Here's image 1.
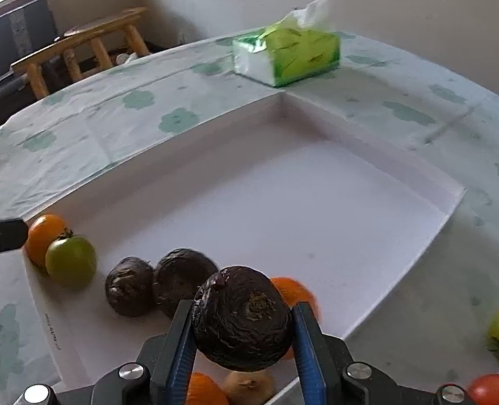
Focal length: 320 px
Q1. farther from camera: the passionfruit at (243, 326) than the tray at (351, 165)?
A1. nope

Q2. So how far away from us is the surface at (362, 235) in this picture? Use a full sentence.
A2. Looking through the camera, the surface at (362, 235) is about 21.8 cm away.

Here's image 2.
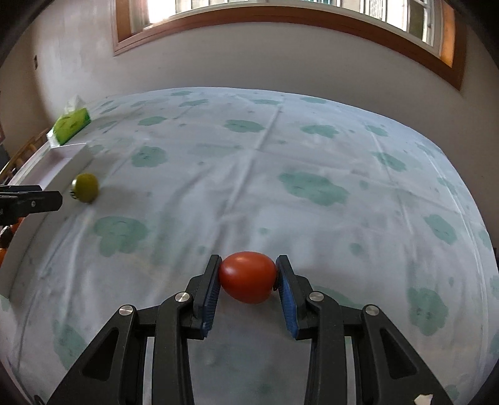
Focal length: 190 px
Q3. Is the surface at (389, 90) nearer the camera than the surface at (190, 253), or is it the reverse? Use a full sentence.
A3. Comparing how far the surface at (389, 90) and the surface at (190, 253) are from the camera, the nearer is the surface at (190, 253).

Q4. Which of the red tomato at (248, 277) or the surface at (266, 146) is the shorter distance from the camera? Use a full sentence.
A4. From the camera's viewpoint, the closer of the red tomato at (248, 277) and the surface at (266, 146) is the red tomato at (248, 277).

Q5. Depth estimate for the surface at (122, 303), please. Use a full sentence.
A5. The distance between the lens and the surface at (122, 303) is 10.6 cm.

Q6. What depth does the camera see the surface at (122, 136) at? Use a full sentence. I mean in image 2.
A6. The photo places the surface at (122, 136) at a depth of 27.5 cm.

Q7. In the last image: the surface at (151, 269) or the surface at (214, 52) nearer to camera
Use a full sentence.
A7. From the camera's viewpoint, the closer of the surface at (151, 269) and the surface at (214, 52) is the surface at (151, 269).

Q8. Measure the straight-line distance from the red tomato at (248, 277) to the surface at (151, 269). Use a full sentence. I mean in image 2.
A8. Measured in 3D, the distance from the red tomato at (248, 277) to the surface at (151, 269) is 8.0 cm.

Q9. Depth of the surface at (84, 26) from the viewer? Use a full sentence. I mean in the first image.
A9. From where the picture was taken, the surface at (84, 26) is about 172.7 cm away.

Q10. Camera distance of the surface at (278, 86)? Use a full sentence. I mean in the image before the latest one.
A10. Relative to the camera, the surface at (278, 86) sits at a depth of 40.0 cm.

